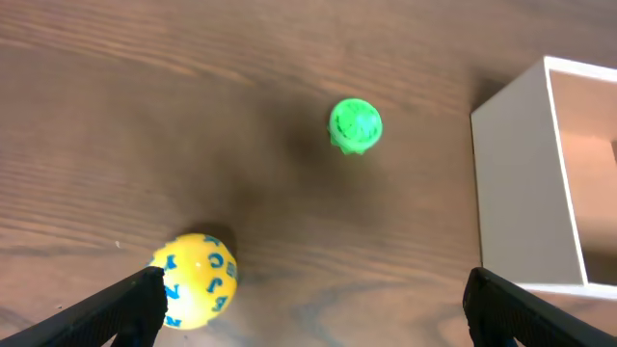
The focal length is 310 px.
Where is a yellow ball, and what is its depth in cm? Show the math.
Location: (196, 280)
Edges: (185, 234), (208, 323)
Size in the image = sqrt((208 - 185)^2 + (323 - 234)^2) = 92 px
Real size ≈ 6.2 cm
Depth = focal length * real size / size in the image = 310 * 6.2 / 92 = 20.9 cm
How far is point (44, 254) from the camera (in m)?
0.248
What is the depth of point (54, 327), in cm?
6.1
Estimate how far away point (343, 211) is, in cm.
29.8
